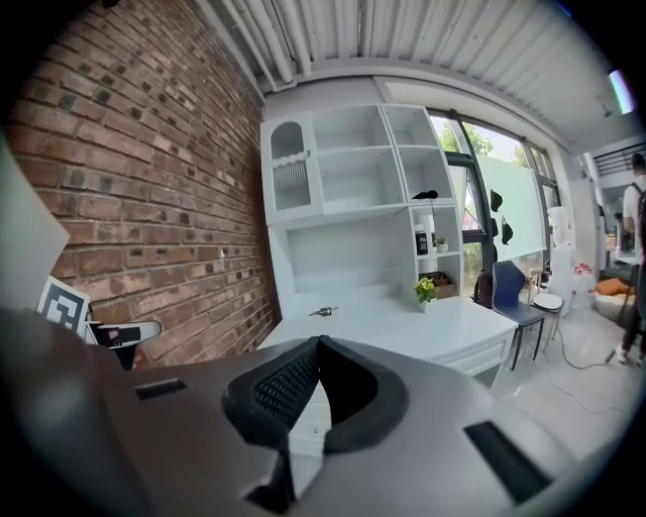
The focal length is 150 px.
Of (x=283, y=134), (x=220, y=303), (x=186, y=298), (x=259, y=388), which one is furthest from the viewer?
(x=283, y=134)

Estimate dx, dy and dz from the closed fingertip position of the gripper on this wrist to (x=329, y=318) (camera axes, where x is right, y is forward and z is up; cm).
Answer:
(3.9, 61.7, -23.5)

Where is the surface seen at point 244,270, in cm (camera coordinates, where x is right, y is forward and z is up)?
(-38.4, 69.9, -4.9)

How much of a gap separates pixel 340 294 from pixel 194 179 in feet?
3.047

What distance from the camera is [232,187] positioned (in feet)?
2.082

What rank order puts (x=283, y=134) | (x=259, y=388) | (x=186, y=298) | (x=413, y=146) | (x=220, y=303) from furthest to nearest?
(x=283, y=134) → (x=413, y=146) → (x=220, y=303) → (x=186, y=298) → (x=259, y=388)

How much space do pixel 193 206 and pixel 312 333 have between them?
0.661 metres

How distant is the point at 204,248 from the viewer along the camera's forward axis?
465 millimetres

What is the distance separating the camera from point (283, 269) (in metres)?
0.844

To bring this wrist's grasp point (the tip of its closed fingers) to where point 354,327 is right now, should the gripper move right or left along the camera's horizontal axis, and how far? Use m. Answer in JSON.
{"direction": "right", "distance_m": 0.139}

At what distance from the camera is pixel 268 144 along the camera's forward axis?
679 mm

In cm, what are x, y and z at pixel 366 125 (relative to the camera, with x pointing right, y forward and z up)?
(27.9, 76.6, 85.8)

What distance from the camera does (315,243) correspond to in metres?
1.035

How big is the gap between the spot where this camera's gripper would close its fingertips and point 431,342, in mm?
505

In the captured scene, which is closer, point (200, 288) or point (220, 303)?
point (200, 288)

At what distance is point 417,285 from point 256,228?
2.971 ft

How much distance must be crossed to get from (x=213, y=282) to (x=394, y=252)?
102.0 centimetres

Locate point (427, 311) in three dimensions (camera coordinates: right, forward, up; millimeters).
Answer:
(476, 598, -234)

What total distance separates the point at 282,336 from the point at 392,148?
1018 millimetres

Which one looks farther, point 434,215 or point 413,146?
point 434,215

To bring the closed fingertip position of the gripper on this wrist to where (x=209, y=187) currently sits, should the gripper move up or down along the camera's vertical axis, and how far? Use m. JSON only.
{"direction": "up", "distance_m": 0.343}

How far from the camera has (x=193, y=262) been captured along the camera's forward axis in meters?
0.411

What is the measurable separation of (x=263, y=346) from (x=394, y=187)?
0.954m

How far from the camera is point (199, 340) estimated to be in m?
0.378

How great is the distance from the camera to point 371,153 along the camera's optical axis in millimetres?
676

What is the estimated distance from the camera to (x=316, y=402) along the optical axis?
37.4cm

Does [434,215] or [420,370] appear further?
[434,215]
